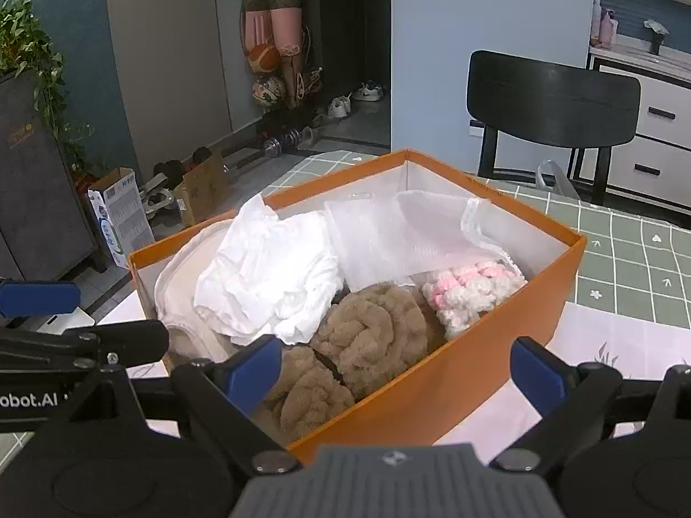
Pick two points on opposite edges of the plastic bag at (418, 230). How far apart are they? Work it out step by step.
Actual span ≈ 6.9 cm
Endpoints: (412, 191), (425, 271)
Span in pixels = sqrt((425 - 412)^2 + (271 - 191)^2) = 81 px
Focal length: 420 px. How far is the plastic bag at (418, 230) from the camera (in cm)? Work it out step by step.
Depth = focal length * actual span / span in pixels = 420 * 6.9 / 81 = 35.8 cm
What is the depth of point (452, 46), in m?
1.749
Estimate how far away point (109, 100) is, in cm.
161.2
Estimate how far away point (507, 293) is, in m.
0.302
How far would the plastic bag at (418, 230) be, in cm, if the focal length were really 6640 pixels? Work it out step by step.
Depth = focal length * actual span / span in pixels = 6640 * 6.9 / 81 = 565.6 cm
